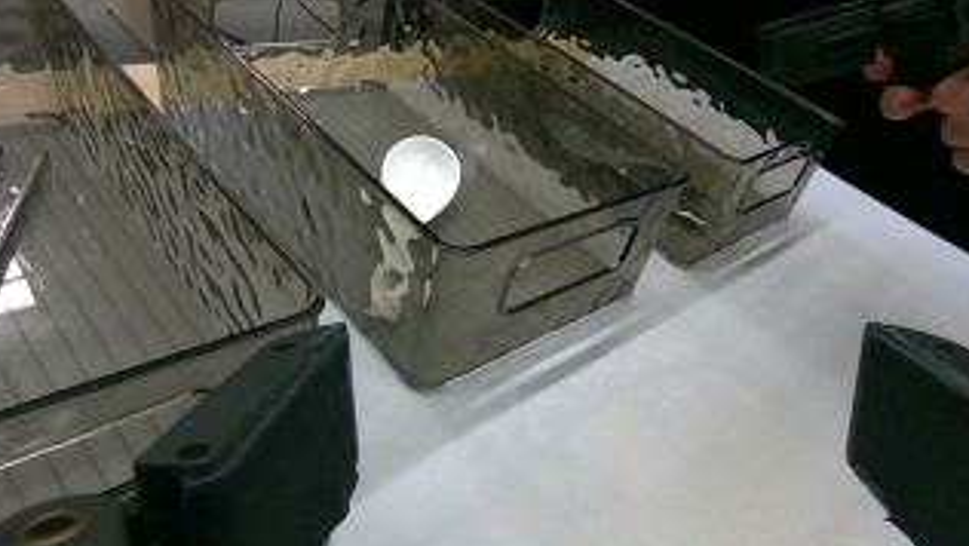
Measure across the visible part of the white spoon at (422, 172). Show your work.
True size ≈ 4.6 cm
Edges: (394, 144), (451, 201)
Size in pixels = sqrt((451 - 394)^2 + (201 - 144)^2) = 81 px
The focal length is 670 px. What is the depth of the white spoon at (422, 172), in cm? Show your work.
Distance from the camera = focal length * true size / size in pixels = 670 * 4.6 / 81 = 38.0 cm
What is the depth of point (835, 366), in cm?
37.3
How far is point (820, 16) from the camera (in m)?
0.292
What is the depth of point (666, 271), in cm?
40.0
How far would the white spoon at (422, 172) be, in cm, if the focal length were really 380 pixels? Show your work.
Distance from the camera = focal length * true size / size in pixels = 380 * 4.6 / 81 = 21.6 cm
